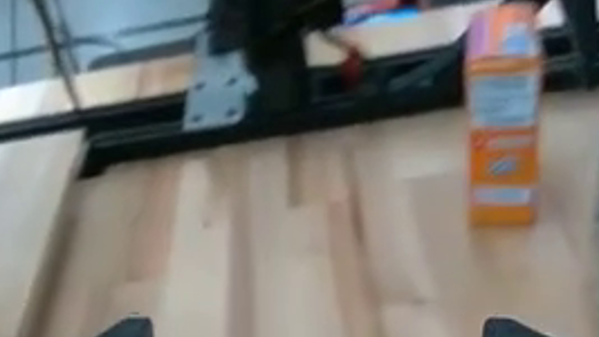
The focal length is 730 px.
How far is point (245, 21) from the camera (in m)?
0.556
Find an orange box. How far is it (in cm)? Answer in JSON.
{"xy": [501, 115], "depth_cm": 43.2}
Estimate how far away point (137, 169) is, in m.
0.623
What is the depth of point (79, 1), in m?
3.169
